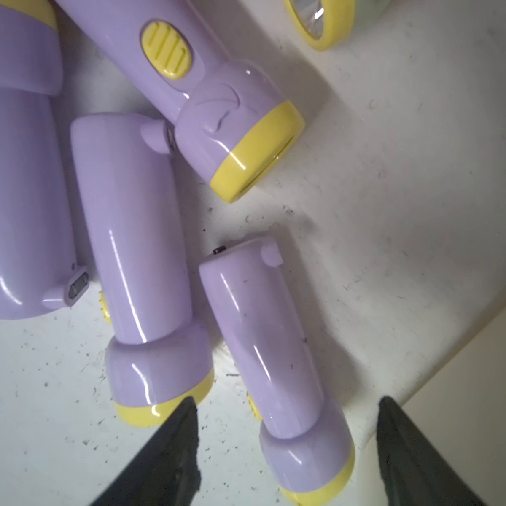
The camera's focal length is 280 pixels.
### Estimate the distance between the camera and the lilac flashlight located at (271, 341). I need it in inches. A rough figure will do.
5

